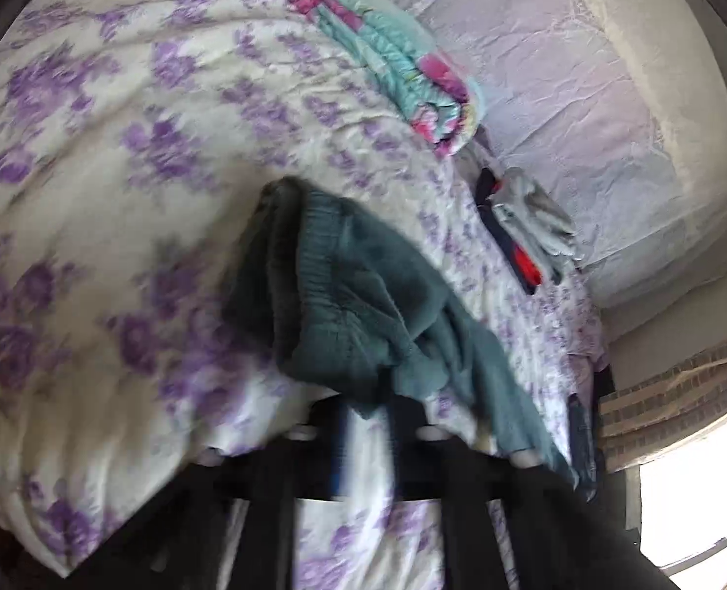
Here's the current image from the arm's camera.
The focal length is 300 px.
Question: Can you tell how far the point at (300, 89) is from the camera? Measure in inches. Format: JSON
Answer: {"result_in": 9.1}

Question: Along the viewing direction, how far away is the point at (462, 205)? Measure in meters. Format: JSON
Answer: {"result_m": 0.464}

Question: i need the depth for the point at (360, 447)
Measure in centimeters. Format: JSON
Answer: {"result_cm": 13.1}

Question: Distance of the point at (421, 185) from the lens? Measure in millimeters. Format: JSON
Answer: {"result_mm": 317}

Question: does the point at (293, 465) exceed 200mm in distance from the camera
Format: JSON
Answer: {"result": false}

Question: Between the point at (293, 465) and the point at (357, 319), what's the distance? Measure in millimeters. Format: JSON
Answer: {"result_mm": 65}

